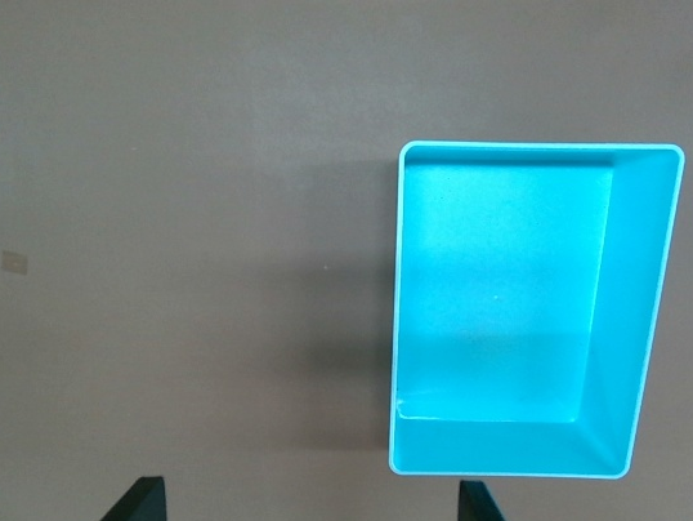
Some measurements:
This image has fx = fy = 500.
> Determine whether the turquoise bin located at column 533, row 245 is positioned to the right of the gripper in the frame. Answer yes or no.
Yes.
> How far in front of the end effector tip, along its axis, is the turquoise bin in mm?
383 mm.
